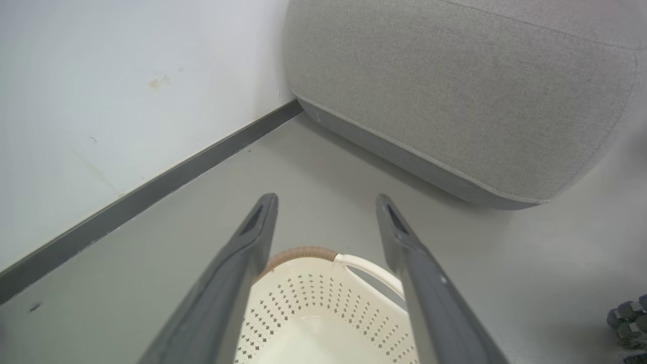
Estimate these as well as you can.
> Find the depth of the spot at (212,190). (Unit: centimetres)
54.4 centimeters
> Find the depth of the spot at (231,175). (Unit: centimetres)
57.2 centimeters
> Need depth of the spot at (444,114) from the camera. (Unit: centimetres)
36.0 centimeters
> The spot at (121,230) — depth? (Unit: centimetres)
48.0 centimeters
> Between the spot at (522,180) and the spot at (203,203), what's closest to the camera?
The spot at (522,180)
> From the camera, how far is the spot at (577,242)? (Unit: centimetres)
46.1 centimeters
